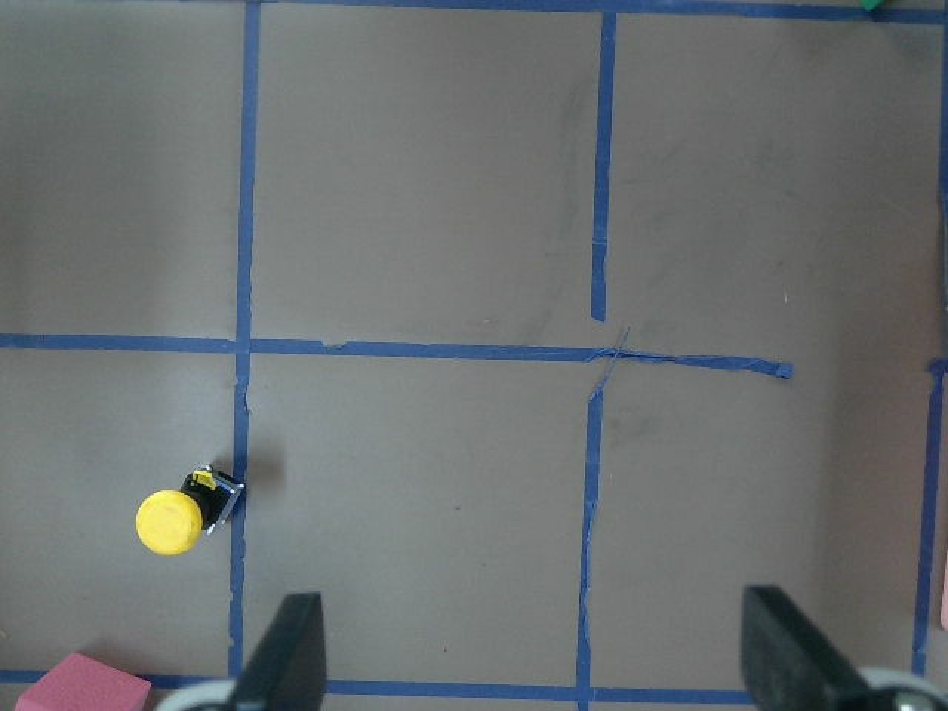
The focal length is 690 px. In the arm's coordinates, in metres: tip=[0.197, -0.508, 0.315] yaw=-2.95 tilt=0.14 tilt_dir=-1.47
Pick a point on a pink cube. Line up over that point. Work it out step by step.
Pink cube: pixel (80, 682)
Spot straight below the gripper: (493, 455)
Error right in the picture ~ -0.268 m
Error up in the picture ~ -0.136 m
Picture right, in the arm's axes = (cos(yaw), sin(yaw)) = (cos(-2.95), sin(-2.95)) = (-0.982, -0.190)
Picture up, in the arm's axes = (-sin(yaw), cos(yaw)) = (0.190, -0.982)
Move = error right * picture right + error up * picture up = -0.268 * (-0.982, -0.190) + (-0.136) * (0.190, -0.982) = (0.237, 0.184) m
Target = tip + move = (0.197, -0.508) + (0.237, 0.184) = (0.434, -0.324) m
Length of the move = sqrt(0.237**2 + 0.184**2) = 0.300 m
Lined up before the move (within 0.02 m)? 0.300 >= 0.02, so no
